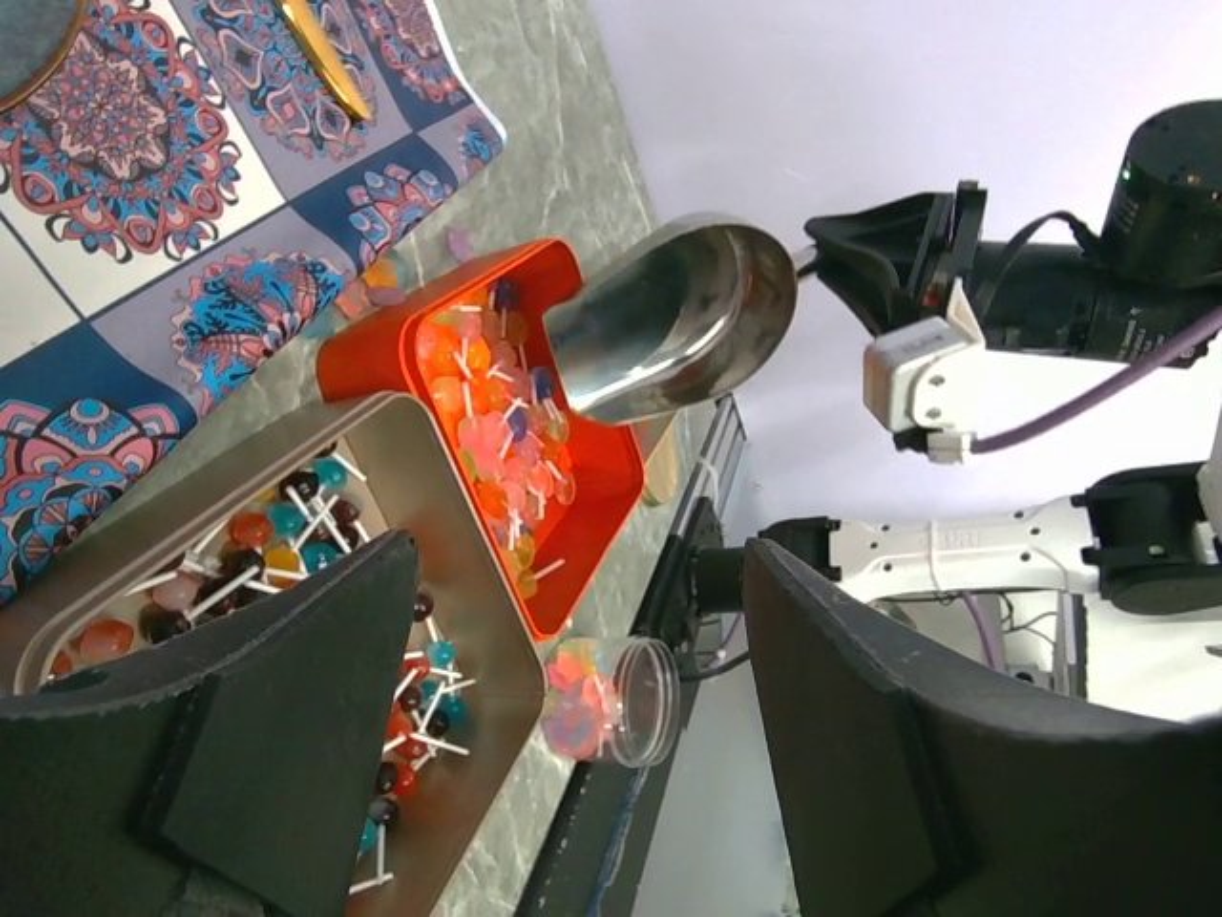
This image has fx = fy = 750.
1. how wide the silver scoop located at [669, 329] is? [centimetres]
15.2 centimetres
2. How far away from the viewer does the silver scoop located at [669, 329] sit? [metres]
0.447 metres
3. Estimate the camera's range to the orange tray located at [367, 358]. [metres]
0.336 metres
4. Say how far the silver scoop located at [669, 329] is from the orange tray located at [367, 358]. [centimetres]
18.5 centimetres
